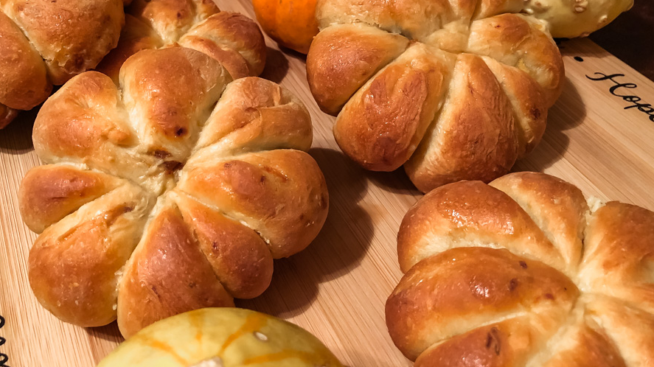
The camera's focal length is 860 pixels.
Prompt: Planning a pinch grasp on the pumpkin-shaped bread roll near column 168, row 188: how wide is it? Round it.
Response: Approximately 10 cm.

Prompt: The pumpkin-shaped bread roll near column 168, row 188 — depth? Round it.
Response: Approximately 27 cm.

